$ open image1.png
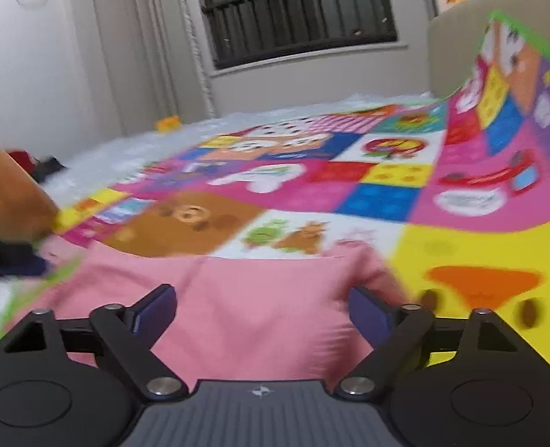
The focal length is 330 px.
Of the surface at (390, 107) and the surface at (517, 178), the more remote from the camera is the surface at (390, 107).
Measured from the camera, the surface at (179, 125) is 1.52 metres away.
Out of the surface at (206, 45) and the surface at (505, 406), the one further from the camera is the surface at (206, 45).
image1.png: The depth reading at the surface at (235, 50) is 2.31 metres.
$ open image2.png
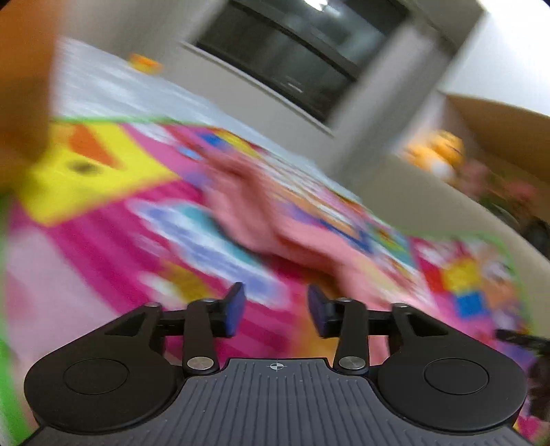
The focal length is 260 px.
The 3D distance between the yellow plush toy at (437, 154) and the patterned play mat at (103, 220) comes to 1.46 metres.
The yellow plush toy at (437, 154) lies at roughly 1.16 metres from the camera.
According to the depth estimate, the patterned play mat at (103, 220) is 0.15 metres from the camera.
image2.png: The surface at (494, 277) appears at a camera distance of 0.52 metres.
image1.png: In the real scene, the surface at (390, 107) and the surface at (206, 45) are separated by 1.87 metres, point to point.
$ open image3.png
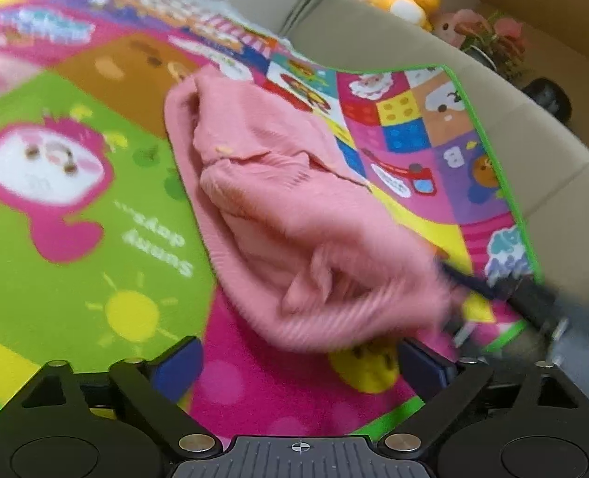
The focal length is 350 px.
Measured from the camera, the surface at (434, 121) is 0.68 metres away.
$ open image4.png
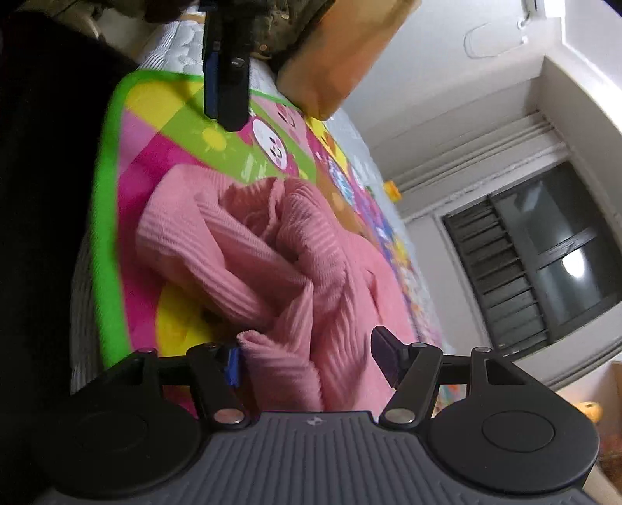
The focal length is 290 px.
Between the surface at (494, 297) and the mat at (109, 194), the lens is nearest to the mat at (109, 194).
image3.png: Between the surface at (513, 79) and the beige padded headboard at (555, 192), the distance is 0.86 metres.
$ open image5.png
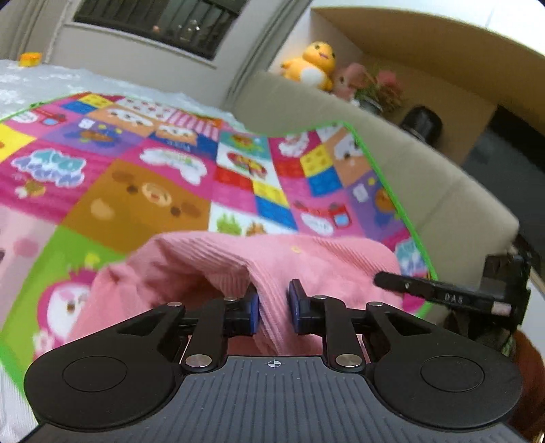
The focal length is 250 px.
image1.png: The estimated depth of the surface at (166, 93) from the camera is 2.38 metres.
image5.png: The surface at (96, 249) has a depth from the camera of 0.23 metres.
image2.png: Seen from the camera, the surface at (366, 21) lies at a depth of 1.58 metres.
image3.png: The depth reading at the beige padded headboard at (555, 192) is 0.47 metres.
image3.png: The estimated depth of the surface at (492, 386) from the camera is 0.08 metres.
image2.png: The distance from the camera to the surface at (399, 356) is 0.06 metres.
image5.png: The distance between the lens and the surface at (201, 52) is 1.80 metres.
